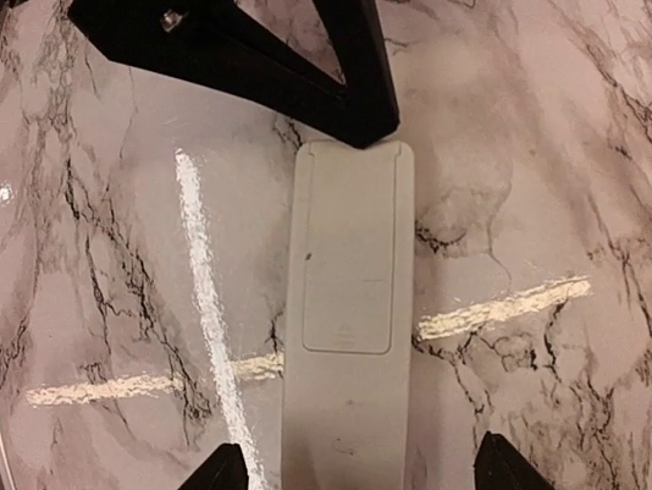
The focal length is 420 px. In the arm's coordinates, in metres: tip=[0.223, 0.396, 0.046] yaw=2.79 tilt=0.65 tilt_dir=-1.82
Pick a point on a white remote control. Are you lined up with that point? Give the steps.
White remote control: at (347, 353)
Going straight down, the gripper lands at: (365, 446)
Offset right in the picture: about -0.005 m
Offset up in the picture: about 0.026 m
Picture right, in the arm's axes = (cos(yaw), sin(yaw)) = (cos(2.79), sin(2.79)) = (-0.939, 0.344)
Picture up, in the arm's axes = (-sin(yaw), cos(yaw)) = (-0.344, -0.939)
Move = offset right * picture right + offset up * picture up = -0.005 * (-0.939, 0.344) + 0.026 * (-0.344, -0.939) = (-0.004, -0.026) m
Target = tip + move = (0.223, 0.396) + (-0.004, -0.026) = (0.219, 0.370) m
Length of the move = sqrt((-0.004)^2 + (-0.026)^2) = 0.026 m
Lined up (within 0.02 m)? 0.026 >= 0.02, so no
